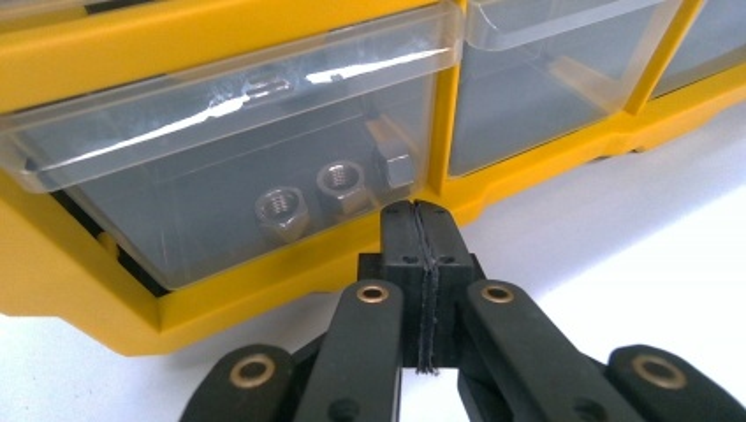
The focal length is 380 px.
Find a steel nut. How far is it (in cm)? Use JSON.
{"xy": [284, 215], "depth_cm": 14.3}
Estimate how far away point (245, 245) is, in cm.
14.3
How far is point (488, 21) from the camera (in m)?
0.110
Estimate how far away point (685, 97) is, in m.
0.209
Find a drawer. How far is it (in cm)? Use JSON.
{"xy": [711, 51], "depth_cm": 20.4}
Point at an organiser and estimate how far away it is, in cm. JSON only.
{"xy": [215, 159], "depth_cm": 11.1}
